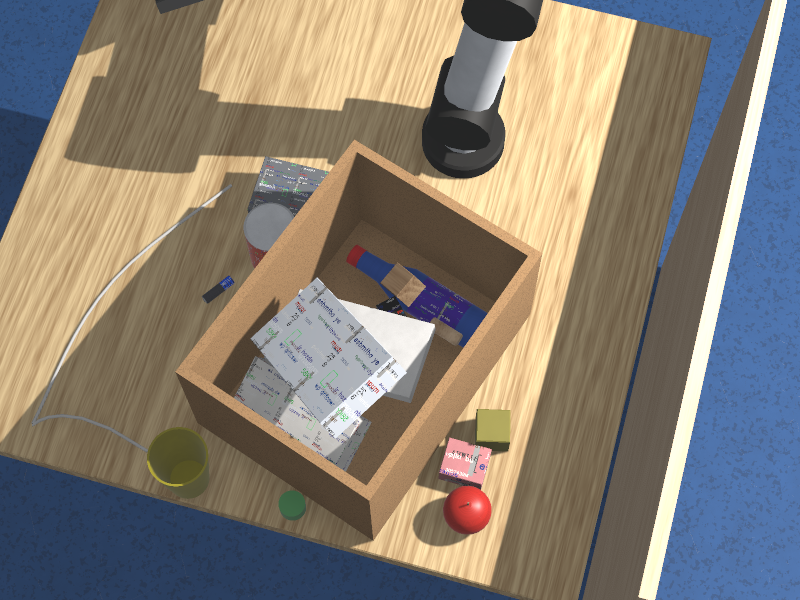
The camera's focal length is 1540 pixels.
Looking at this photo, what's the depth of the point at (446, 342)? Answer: Approx. 7.2 feet
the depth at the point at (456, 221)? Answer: Approx. 6.8 feet
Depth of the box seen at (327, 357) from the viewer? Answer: Approx. 6.4 feet
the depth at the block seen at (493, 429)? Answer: Approx. 6.9 feet
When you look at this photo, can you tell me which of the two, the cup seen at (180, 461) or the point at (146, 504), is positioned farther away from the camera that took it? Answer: The point at (146, 504)
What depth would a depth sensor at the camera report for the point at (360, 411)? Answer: Approx. 6.3 feet
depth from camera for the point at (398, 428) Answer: Approx. 7.1 feet
